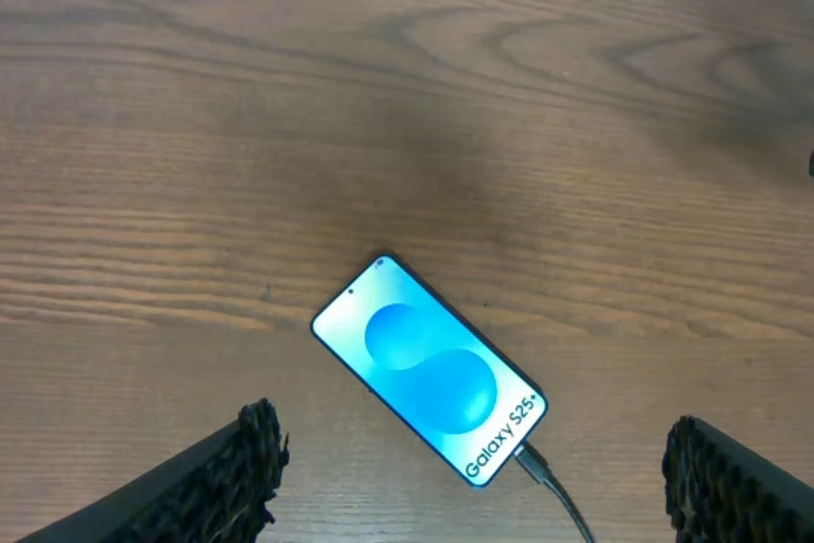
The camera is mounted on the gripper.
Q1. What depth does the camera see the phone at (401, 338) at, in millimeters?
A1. About 328 millimeters.

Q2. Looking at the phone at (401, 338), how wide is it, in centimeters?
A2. About 7.6 centimeters.

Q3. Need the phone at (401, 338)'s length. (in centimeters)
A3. About 15.5 centimeters.

